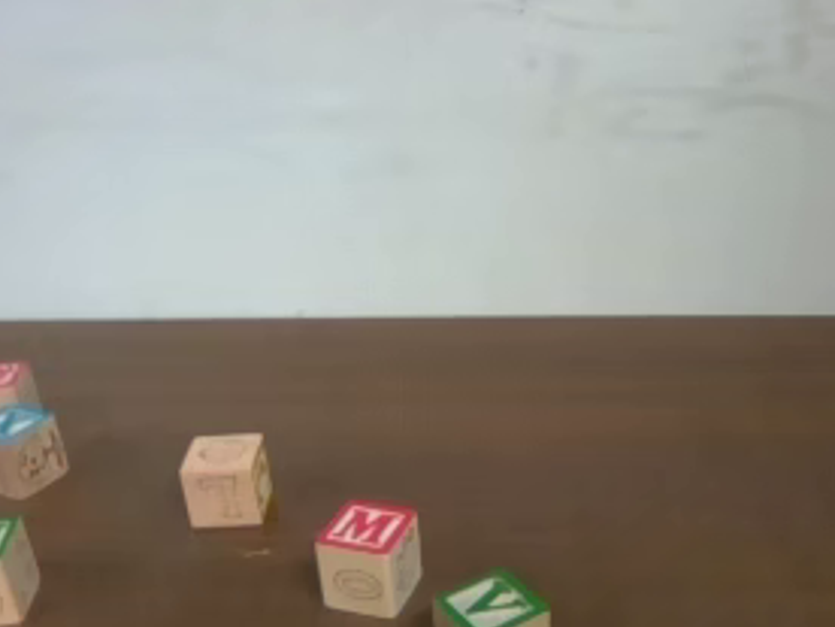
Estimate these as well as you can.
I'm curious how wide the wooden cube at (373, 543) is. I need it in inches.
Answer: 1.5 inches.
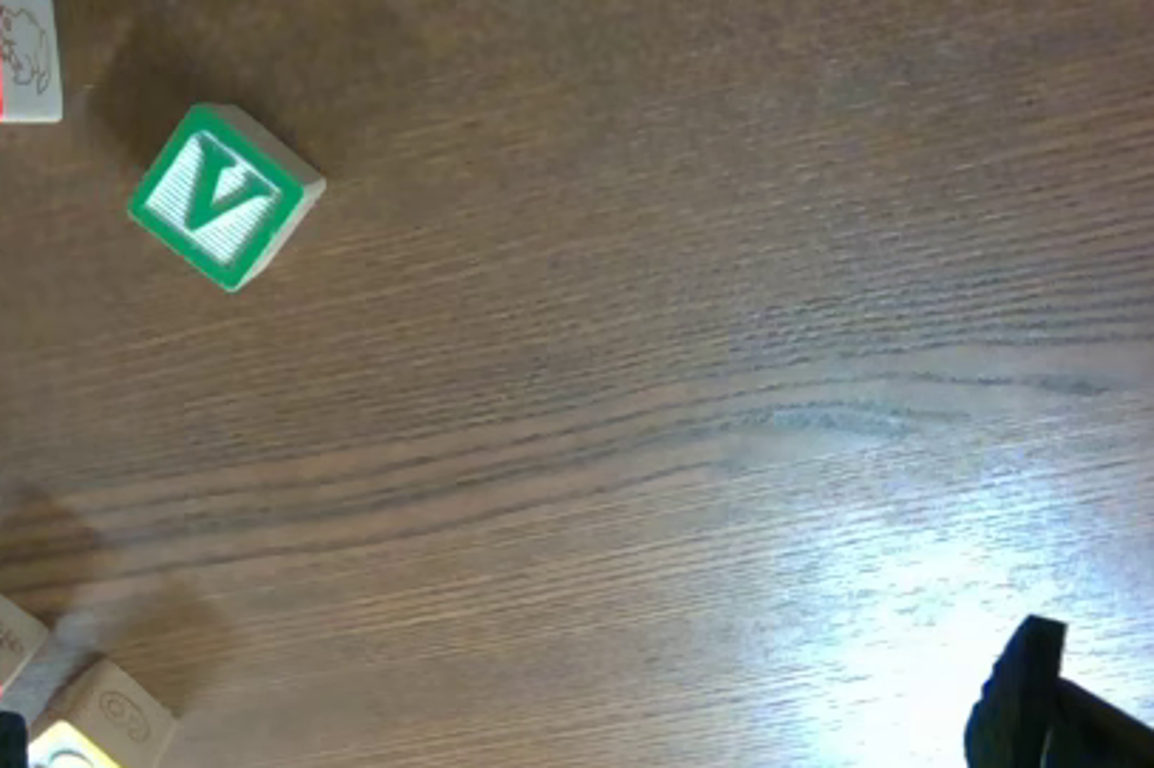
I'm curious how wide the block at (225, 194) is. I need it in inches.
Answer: 1.3 inches.
